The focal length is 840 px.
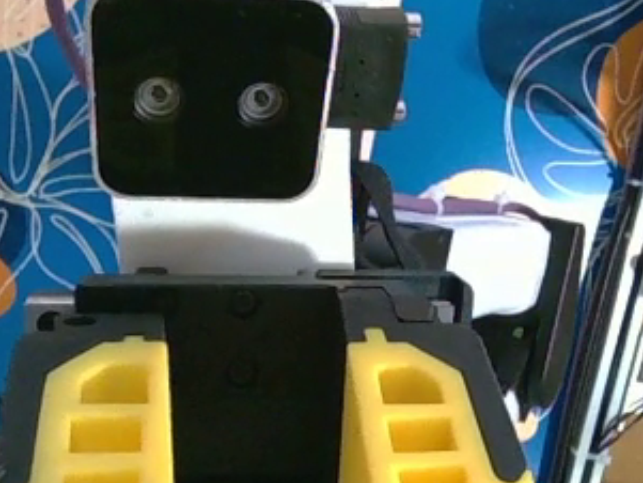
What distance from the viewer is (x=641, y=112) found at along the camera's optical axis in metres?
0.763

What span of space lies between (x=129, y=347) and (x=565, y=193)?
0.673m

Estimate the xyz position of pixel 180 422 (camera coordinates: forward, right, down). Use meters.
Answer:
(0.168, -0.028, 0.036)

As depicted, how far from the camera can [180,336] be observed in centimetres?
16.3

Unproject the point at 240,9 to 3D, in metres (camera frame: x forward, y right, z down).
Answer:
(0.140, -0.013, -0.038)

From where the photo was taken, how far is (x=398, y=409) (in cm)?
13.5

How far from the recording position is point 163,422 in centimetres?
12.8

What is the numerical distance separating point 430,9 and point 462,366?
0.632 metres

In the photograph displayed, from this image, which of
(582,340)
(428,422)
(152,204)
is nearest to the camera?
(428,422)

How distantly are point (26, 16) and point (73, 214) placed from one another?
6.64 inches

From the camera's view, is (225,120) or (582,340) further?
(582,340)

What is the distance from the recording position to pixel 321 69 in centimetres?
14.9

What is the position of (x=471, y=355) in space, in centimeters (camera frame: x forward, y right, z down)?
(15.1, 2.7, 2.1)

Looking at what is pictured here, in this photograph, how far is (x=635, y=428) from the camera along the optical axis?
1.010m

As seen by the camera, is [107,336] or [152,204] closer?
[107,336]

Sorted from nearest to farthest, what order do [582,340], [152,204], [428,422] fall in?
[428,422] → [152,204] → [582,340]

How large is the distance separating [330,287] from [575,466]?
66.9 cm

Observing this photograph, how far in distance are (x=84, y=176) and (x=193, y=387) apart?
1.935ft

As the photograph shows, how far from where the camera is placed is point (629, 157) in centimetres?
76.6

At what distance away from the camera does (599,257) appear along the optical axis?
30.51 inches

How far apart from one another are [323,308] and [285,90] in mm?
43

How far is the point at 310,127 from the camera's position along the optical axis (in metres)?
0.157
